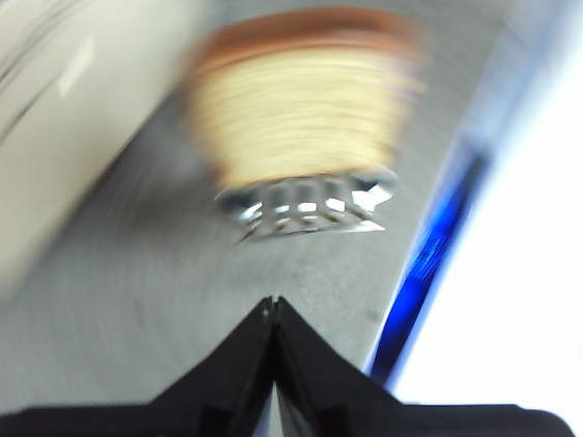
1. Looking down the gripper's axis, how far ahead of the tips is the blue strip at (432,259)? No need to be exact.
0.17 meters forward.
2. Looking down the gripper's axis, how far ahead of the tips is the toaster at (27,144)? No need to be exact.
0.11 meters forward.
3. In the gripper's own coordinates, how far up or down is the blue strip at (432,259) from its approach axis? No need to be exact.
0.07 meters down.
